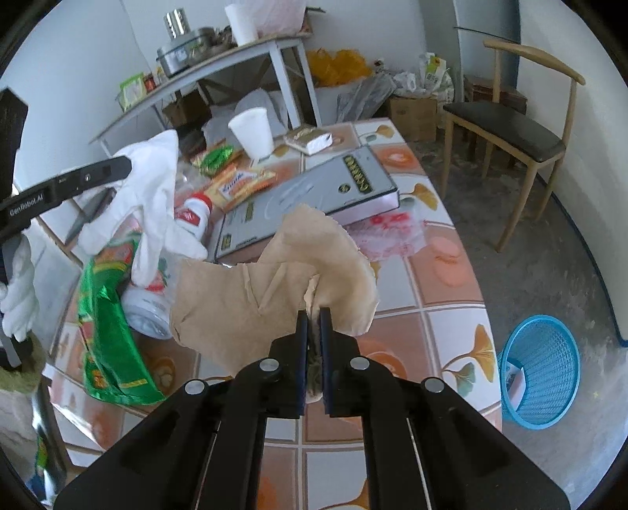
Check whether the distance from the camera to the spot at (367, 377) exceeds 30 millimetres. yes
The spot at (339, 327) from the spot at (276, 288), distance? approx. 40 millimetres
Which has the lower depth value, the spot at (305, 348) or the spot at (383, 96)? the spot at (305, 348)
